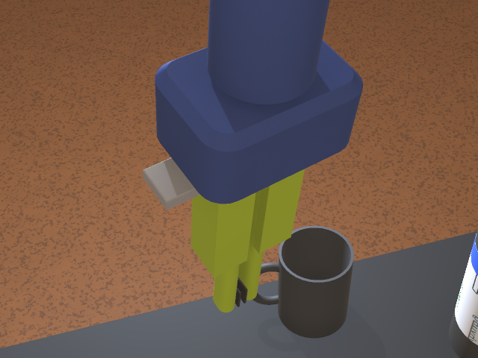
So how far away from us is the mug at x=308, y=297 in this picture? 31.0 inches
Report the depth value at pixel x=317, y=306. 31.3 inches
what depth is pixel x=342, y=297 at 31.6 inches
How far does the camera sit from pixel x=337, y=312? 32.1 inches
What's the depth of pixel x=87, y=77 in this frame? 89.4 inches
Which of pixel x=370, y=112 and pixel x=473, y=259 is at the front, depth-wise? Pixel x=473, y=259
How far into the scene is pixel x=357, y=250, counting from the camera? 68.3 inches
